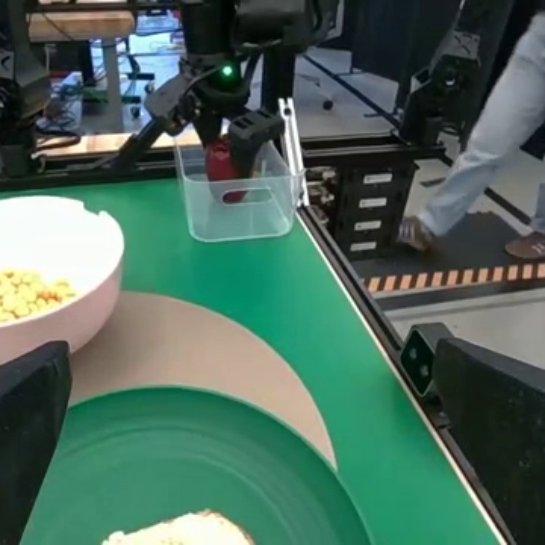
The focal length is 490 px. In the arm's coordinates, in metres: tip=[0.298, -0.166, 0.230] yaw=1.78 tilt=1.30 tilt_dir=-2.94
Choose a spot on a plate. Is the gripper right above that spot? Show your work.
Plate: at (171, 451)
Spot straight below the gripper: below the picture
Error right in the picture ≈ -0.030 m
Error up in the picture ≈ 0.126 m
Picture right, in the arm's axes = (cos(yaw), sin(yaw)) = (cos(1.78), sin(1.78)) = (-0.208, 0.978)
Picture up, in the arm's axes = (-sin(yaw), cos(yaw)) = (-0.978, -0.208)
Move = error right · picture right + error up · picture up = -0.030 · (-0.208, 0.978) + 0.126 · (-0.978, -0.208) = (-0.117, -0.056) m
Goal = tip + move = (0.298, -0.166) + (-0.117, -0.056) = (0.181, -0.222) m
Length of the move = √((-0.117)² + (-0.056)²) = 0.130 m
Lined up (within 0.02 m)? 0.130 ≥ 0.02, so no
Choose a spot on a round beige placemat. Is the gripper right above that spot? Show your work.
Round beige placemat: at (168, 342)
Spot straight below the gripper: below the picture
Error right in the picture ≈ -0.041 m
Error up in the picture ≈ 0.252 m
Picture right, in the arm's axes = (cos(yaw), sin(yaw)) = (cos(1.78), sin(1.78)) = (-0.208, 0.978)
Picture up, in the arm's axes = (-sin(yaw), cos(yaw)) = (-0.978, -0.208)
Move = error right · picture right + error up · picture up = -0.041 · (-0.208, 0.978) + 0.252 · (-0.978, -0.208) = (-0.238, -0.093) m
Goal = tip + move = (0.298, -0.166) + (-0.238, -0.093) = (0.060, -0.259) m
Length of the move = √((-0.238)² + (-0.093)²) = 0.256 m
Lined up (within 0.02 m)? 0.256 ≥ 0.02, so no
